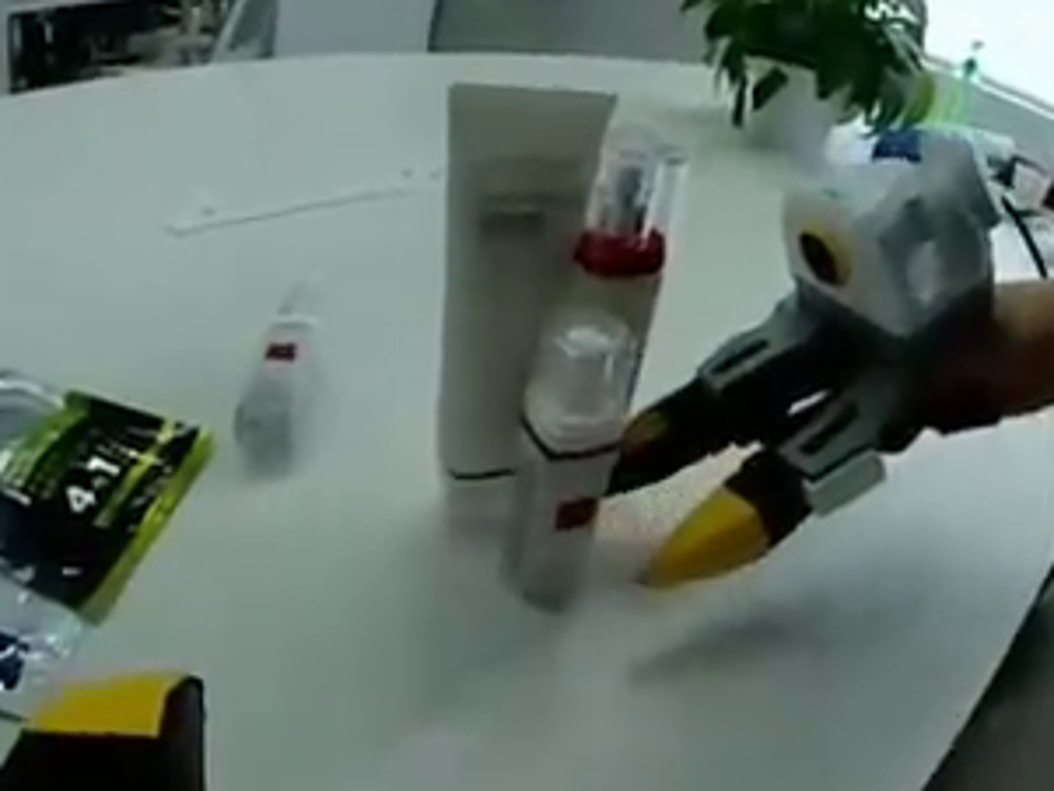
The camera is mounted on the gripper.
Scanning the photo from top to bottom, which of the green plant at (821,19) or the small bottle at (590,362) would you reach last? The small bottle
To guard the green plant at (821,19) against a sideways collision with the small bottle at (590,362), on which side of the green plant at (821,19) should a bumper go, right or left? Left
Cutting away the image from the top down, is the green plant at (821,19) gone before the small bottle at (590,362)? Yes
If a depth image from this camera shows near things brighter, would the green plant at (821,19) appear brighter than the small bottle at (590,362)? No
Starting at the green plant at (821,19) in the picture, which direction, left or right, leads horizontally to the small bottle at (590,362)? Left
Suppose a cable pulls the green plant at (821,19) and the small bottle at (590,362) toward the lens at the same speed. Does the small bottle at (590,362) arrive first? Yes
